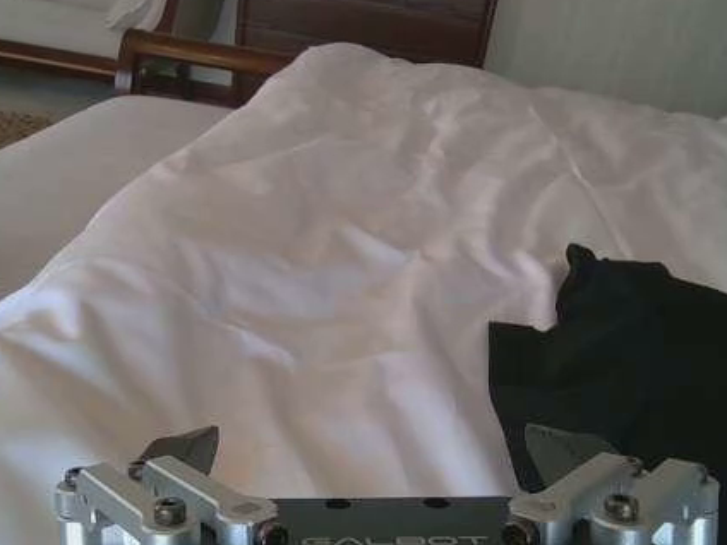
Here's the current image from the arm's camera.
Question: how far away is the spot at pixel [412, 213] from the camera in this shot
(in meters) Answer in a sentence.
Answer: The spot at pixel [412, 213] appears at a camera distance of 0.705 meters.

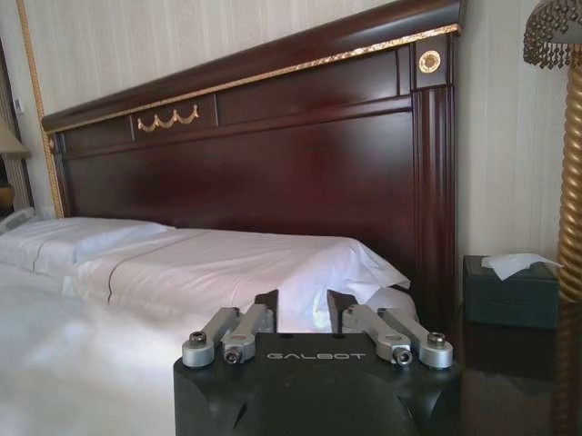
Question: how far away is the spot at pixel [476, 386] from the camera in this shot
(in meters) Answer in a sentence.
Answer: The spot at pixel [476, 386] appears at a camera distance of 0.405 meters.

